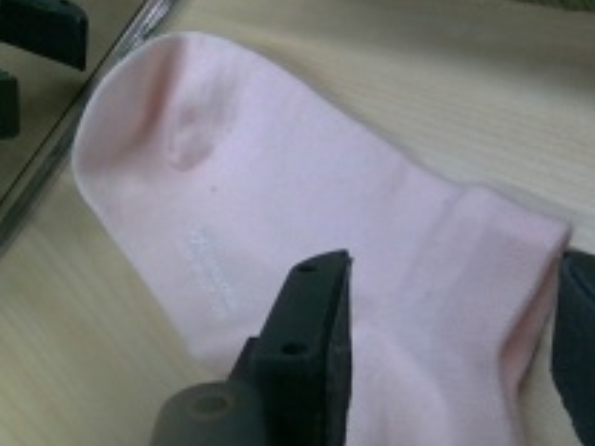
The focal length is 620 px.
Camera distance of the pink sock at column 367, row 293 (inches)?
6.2
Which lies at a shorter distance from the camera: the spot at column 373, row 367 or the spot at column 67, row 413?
spot at column 373, row 367
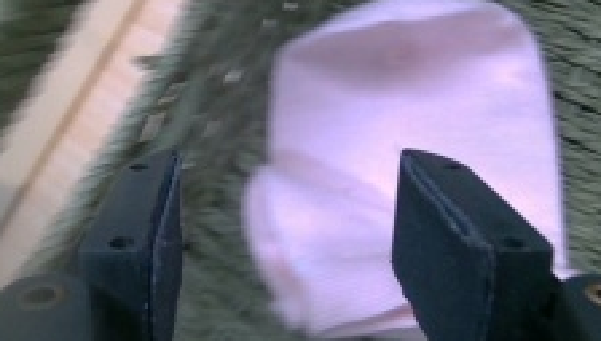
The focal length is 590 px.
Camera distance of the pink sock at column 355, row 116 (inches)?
7.0
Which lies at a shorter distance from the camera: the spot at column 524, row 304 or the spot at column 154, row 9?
spot at column 524, row 304
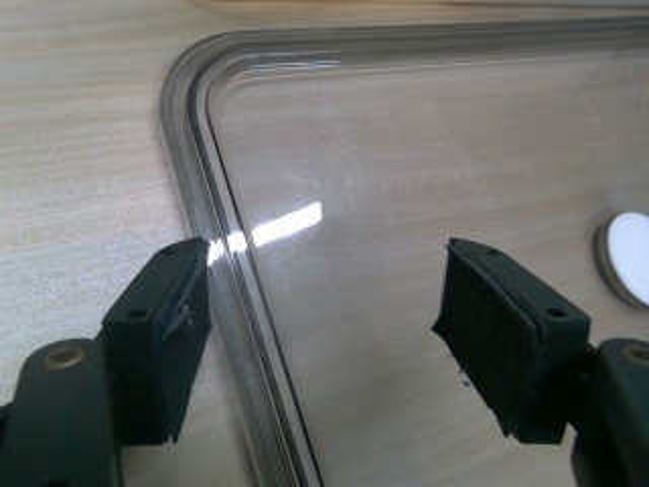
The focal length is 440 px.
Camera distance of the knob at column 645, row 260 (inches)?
6.6
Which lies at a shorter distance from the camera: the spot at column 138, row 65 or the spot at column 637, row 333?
spot at column 138, row 65
